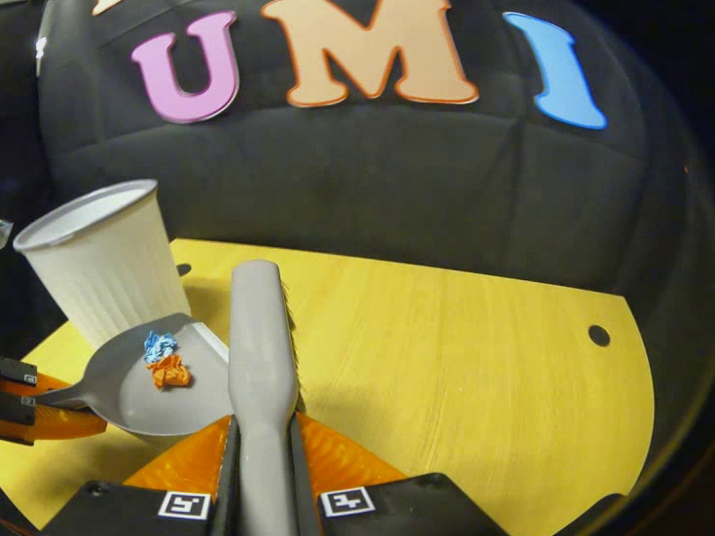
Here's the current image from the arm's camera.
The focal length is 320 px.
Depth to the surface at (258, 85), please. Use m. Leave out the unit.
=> 0.449
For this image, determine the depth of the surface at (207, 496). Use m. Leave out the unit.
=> 0.056
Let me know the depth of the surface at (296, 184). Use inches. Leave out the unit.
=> 21.9
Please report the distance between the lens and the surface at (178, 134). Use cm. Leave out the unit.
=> 49.7
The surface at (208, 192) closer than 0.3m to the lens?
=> no
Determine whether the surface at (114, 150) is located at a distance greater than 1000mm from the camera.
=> no
